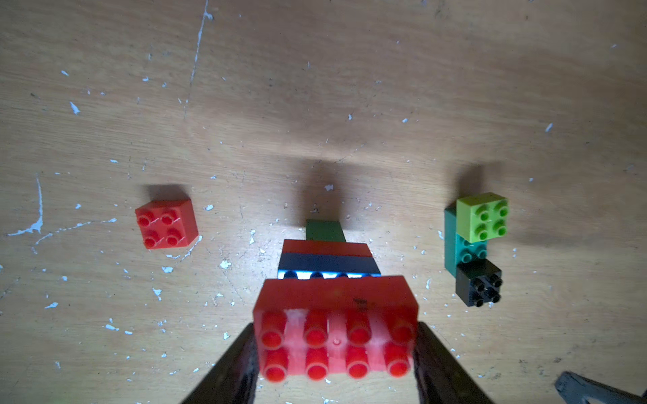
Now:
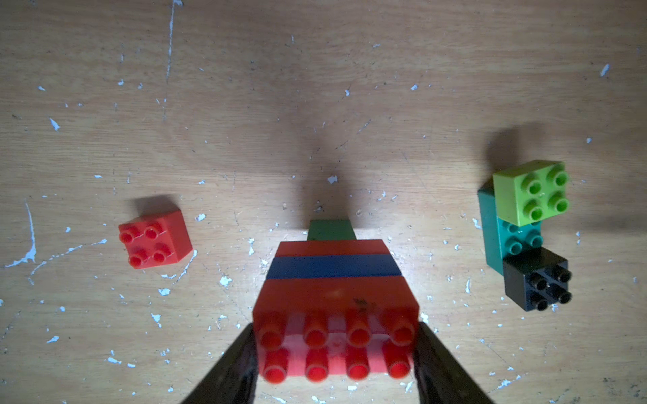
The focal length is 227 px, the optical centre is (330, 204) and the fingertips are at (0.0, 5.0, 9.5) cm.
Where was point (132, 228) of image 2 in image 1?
[148, 213]
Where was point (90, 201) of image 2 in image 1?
[104, 183]
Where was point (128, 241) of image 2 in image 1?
[145, 225]
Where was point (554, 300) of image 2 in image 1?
[489, 300]
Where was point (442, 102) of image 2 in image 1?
[425, 135]
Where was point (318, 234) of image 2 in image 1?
[314, 234]
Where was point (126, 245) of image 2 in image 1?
[141, 228]
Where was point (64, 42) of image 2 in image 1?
[92, 33]
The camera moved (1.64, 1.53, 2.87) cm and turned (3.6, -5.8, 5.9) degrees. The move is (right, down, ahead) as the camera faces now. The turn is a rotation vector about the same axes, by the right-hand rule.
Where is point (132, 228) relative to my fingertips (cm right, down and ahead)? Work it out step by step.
In image 1: (148, 213)
Lens distortion: small
Corrected for the turn = (148, 213) rotated by (-3.6, 5.8, -5.9) degrees = (184, 243)
Disparity in x = 184 − 132 = 52 px
Pixels from centre = 184 − 330 = -146 px
Depth = (focal length × move right − pixels from centre × move ahead) / disparity = (227 × 1.64 − (-146) × 2.87) / 52 = (372.28 − (-419.02)) / 52 = 791.3 / 52 = 15.2 cm
Right of the camera ≈ -13.4 cm
Down from the camera ≈ 1.5 cm
From the fingertips = (right, down, depth) − fingertips = (-13.4, 1.5, 15.2) − (0.0, 5.0, 9.5) = (-13.4, -3.5, 5.7) cm
Between the fingers? no
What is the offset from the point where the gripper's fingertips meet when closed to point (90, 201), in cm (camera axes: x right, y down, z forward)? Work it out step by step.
In image 1: (104, 183)
Lens distortion: small
Corrected for the turn = (104, 183) rotated by (-3.6, 5.8, -5.9) degrees = (146, 219)
Disparity in x = 146 − 90 = 56 px
Pixels from centre = 146 − 330 = -184 px
Depth = (focal length × move right − pixels from centre × move ahead) / disparity = (227 × 1.64 − (-184) × 2.87) / 56 = (372.28 − (-528.08)) / 56 = 900.36 / 56 = 16.1 cm
Right of the camera = (x − centre x) × depth / focal length = (90 − 330) × 16.1 / 227 = -17.0 cm
Down from the camera = (y − centre y) × depth / focal length = (201 − 204) × 16.1 / 227 = -0.2 cm
From the fingertips = (right, down, depth) − fingertips = (-17.0, -0.2, 16.1) − (0.0, 5.0, 9.5) = (-17.0, -5.2, 6.6) cm
Between the fingers? no
